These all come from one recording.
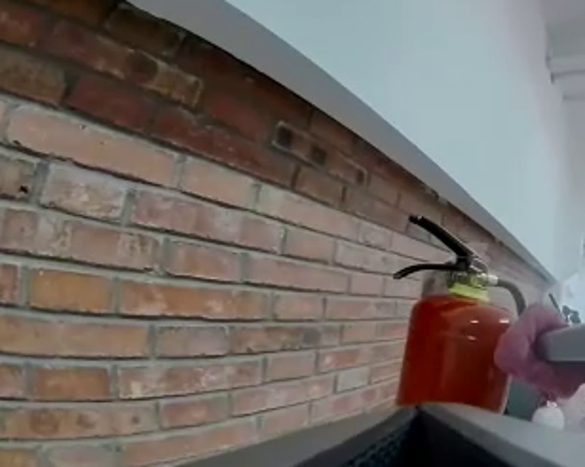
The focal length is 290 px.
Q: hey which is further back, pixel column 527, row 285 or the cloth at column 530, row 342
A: pixel column 527, row 285
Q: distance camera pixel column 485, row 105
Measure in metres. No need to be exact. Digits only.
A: 0.67
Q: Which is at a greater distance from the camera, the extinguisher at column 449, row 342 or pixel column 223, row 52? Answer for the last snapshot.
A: pixel column 223, row 52
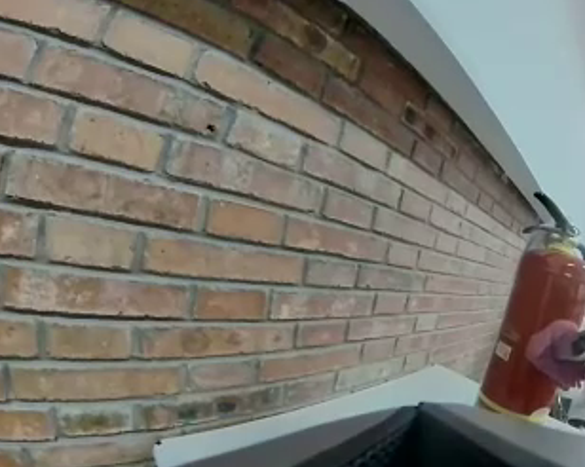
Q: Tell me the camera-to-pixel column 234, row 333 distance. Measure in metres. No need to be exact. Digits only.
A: 0.45
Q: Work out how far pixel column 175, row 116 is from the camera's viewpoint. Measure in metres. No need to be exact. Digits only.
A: 0.37
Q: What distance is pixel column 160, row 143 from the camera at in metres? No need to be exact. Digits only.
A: 0.36
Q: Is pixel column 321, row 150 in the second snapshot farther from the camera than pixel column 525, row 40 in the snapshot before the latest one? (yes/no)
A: no
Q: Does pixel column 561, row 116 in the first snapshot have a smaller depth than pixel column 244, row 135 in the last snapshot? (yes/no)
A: no
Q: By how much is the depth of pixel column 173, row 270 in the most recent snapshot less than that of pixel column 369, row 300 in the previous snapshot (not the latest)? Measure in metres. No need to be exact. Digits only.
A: 0.27
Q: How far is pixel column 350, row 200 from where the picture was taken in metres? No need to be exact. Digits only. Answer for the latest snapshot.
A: 0.52
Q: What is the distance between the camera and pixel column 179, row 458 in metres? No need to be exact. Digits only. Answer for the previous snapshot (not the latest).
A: 0.42
